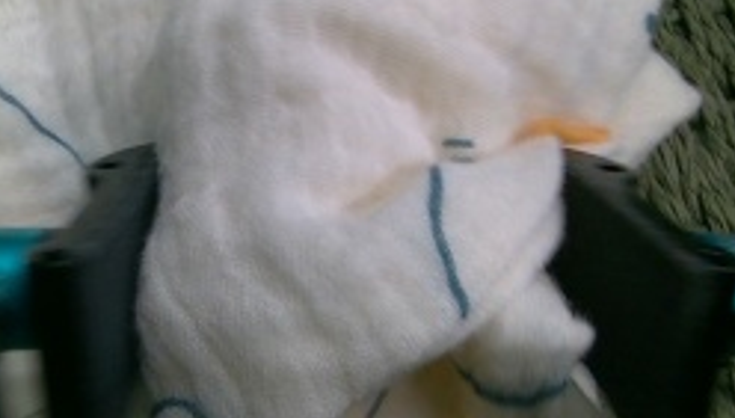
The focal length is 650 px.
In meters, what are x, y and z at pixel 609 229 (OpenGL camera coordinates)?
(0.030, -0.002, -0.087)

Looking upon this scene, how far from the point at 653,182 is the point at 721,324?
0.057 m

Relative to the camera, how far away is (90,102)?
0.352 ft

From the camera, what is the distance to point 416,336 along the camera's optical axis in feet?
0.262

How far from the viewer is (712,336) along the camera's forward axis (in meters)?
0.076

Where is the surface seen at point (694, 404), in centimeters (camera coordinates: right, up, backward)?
(3.6, -2.2, -7.9)

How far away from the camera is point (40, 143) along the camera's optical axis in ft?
0.343

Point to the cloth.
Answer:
[342, 84]

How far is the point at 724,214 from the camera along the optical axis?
0.459ft

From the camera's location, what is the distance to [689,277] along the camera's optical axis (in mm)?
75

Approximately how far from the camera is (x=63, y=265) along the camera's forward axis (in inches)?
2.67

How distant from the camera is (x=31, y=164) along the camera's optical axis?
0.104 metres
